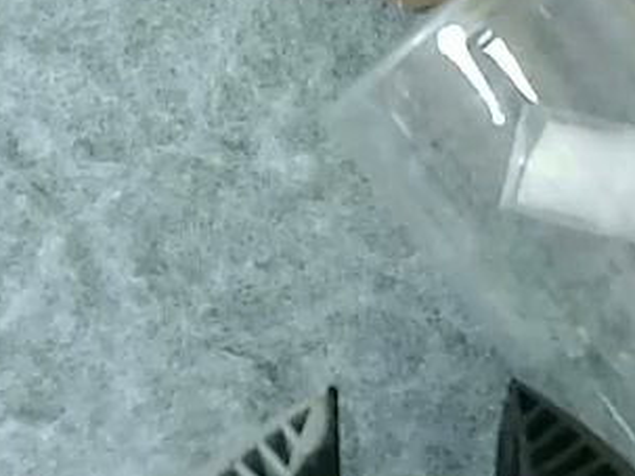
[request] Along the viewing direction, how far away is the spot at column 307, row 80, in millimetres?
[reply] The spot at column 307, row 80 sits about 170 mm away.
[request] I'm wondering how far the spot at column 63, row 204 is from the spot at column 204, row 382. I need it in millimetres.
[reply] Somewhere around 41 mm.
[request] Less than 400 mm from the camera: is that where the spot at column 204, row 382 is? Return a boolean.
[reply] true
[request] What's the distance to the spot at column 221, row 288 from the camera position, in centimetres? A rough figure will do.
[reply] Approximately 16 cm.
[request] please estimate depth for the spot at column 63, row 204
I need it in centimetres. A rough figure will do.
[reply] Looks like 17 cm.
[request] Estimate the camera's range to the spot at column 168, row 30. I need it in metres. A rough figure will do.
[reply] Looks like 0.18 m.
